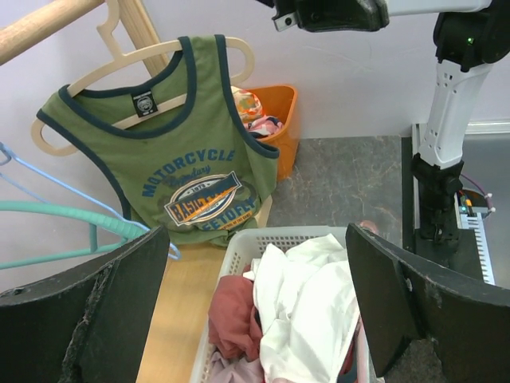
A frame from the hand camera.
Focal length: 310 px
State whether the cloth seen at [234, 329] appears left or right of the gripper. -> Left.
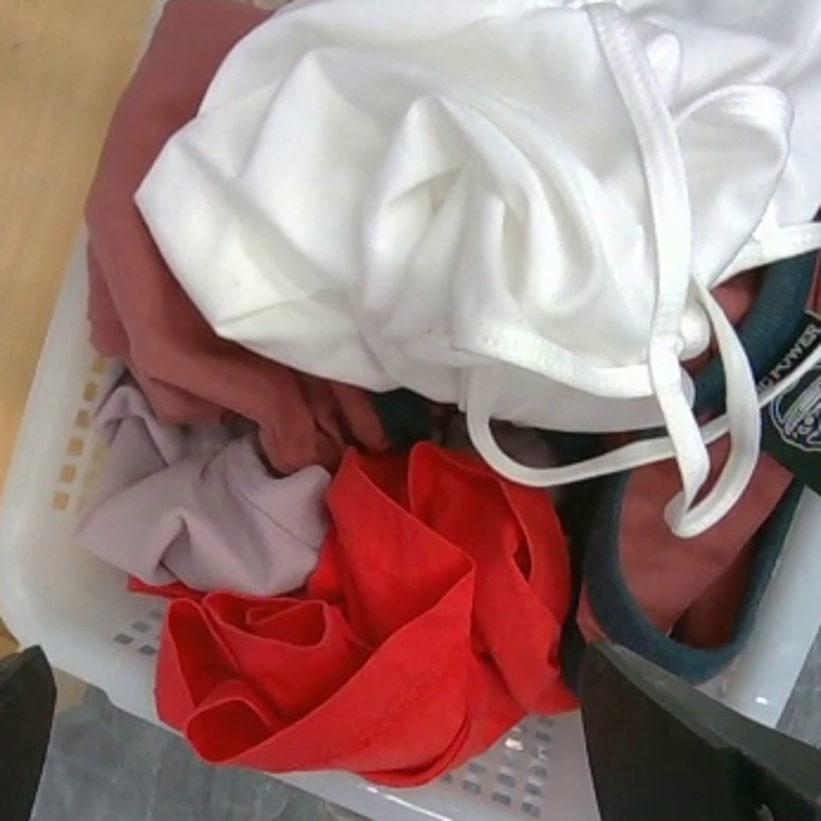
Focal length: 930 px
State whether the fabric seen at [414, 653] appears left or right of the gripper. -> Right.
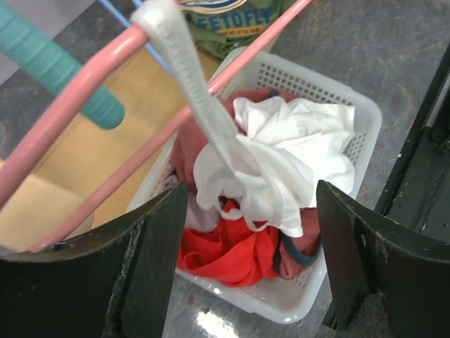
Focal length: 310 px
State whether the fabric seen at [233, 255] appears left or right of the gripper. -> Left.
